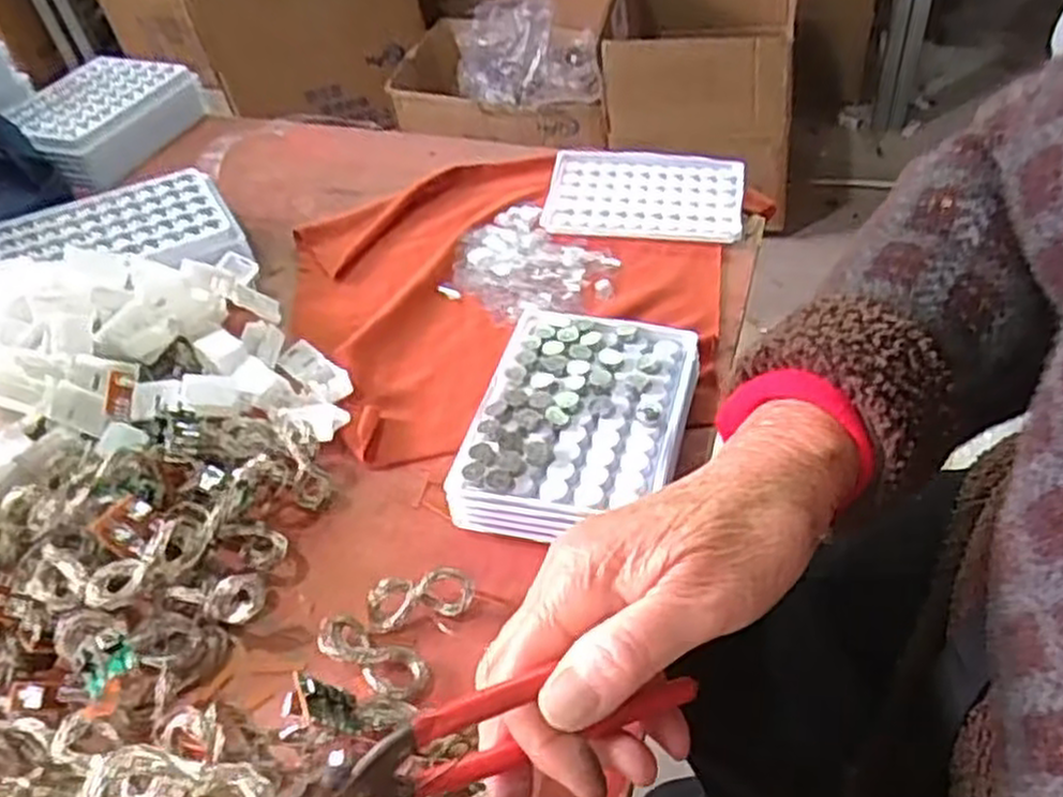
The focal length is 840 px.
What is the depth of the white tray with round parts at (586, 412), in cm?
40.8
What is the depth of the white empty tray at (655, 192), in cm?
55.6
